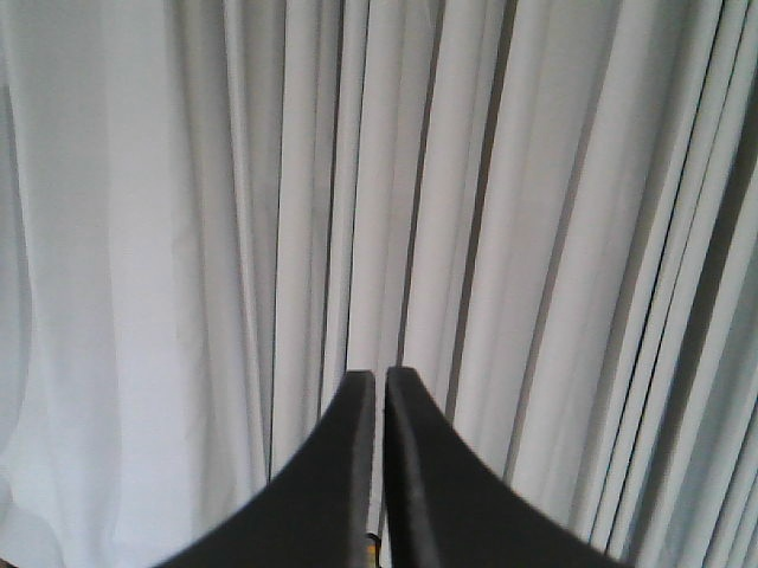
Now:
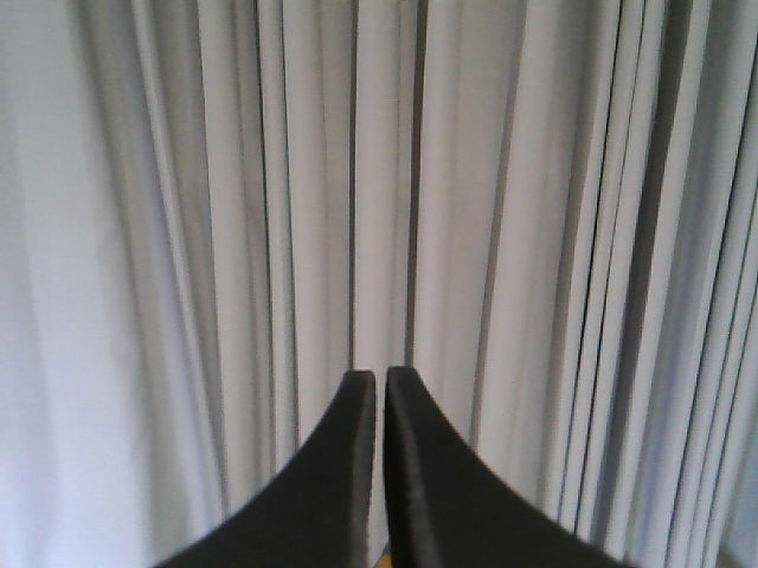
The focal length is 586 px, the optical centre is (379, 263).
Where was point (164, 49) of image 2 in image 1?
[250, 53]
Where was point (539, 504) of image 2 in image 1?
[569, 524]
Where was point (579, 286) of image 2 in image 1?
[636, 318]
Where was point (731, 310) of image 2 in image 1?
out of view
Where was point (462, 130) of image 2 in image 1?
[533, 152]
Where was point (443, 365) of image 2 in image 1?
[488, 379]
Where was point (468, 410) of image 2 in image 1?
[508, 424]
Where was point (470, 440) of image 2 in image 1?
[507, 454]
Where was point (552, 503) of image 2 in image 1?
[583, 525]
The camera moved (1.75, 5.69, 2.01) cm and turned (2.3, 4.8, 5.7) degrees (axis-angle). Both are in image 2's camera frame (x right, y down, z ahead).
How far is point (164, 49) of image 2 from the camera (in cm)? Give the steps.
In image 1: (250, 53)
Lens distortion: small
Corrected for the turn = (250, 53) rotated by (-2.3, -4.8, -5.7) degrees = (180, 91)
Parallax in y = 91 − 49 = 42 px
Pixels from centre = 91 − 263 = -172 px
Depth = (focal length × move down − pixels from centre × move ahead) / parallax = (586 × 5.69 − (-172) × 2.01) / 42 = (3334.34 − (-345.72)) / 42 = 3680.06 / 42 = 87.6 cm
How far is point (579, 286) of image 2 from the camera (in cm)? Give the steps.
In image 1: (636, 318)
Lens distortion: small
Corrected for the turn = (636, 318) rotated by (-2.3, -4.8, -5.7) degrees = (585, 317)
Parallax in y = 317 − 286 = 31 px
Pixels from centre = 317 − 263 = 54 px
Depth = (focal length × move down − pixels from centre × move ahead) / parallax = (586 × 5.69 − 54 × 2.01) / 31 = (3334.34 − 108.54) / 31 = 3225.8 / 31 = 104.1 cm
